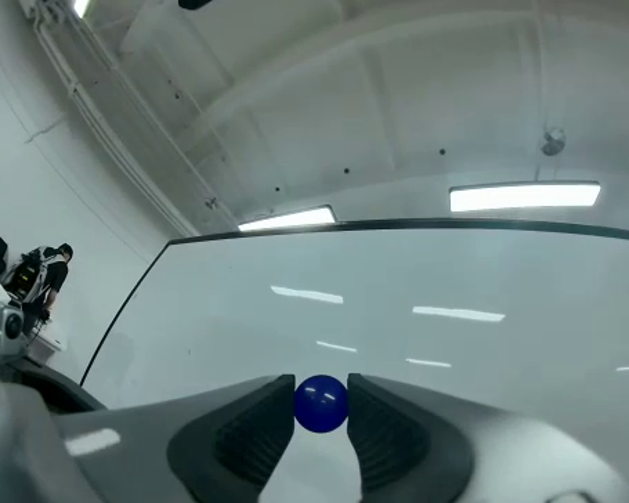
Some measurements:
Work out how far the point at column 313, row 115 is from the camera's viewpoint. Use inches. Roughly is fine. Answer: I'd estimate 80 inches.
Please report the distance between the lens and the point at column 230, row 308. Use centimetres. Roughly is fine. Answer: Close to 31 centimetres.
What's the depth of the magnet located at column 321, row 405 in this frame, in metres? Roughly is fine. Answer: It's about 0.09 metres away.
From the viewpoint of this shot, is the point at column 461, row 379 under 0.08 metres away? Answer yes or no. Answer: no
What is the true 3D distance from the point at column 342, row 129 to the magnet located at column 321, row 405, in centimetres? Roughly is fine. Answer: Close to 241 centimetres.
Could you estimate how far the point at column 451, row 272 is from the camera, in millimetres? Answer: Depth: 215 millimetres.
